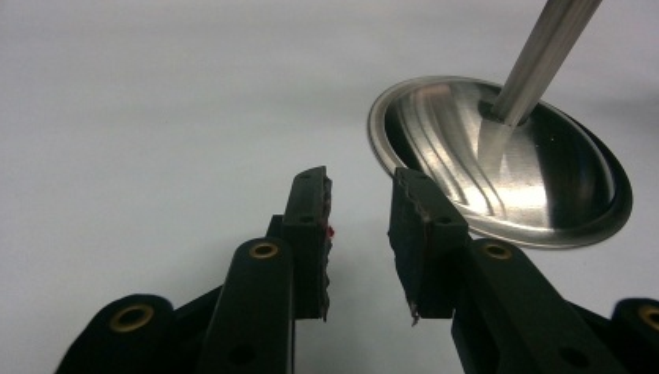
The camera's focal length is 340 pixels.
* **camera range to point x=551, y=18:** 5.8 inches
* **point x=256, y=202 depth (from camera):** 6.0 inches
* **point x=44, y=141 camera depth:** 6.5 inches
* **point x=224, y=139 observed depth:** 7.1 inches
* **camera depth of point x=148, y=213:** 5.6 inches
